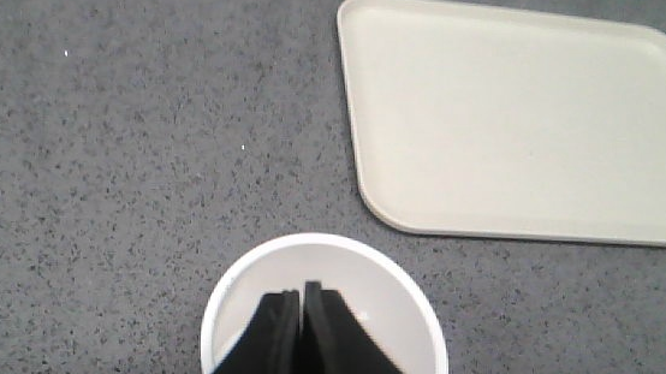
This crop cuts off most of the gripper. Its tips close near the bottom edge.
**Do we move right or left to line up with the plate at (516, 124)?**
right

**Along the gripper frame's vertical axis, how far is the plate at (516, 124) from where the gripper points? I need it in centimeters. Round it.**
down: 3 centimeters

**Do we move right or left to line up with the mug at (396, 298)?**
right

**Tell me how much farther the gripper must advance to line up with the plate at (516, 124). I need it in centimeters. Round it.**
about 32 centimeters

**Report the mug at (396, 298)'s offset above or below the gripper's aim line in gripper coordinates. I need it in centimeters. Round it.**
down: 6 centimeters

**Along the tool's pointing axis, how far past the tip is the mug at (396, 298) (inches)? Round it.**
about 5 inches

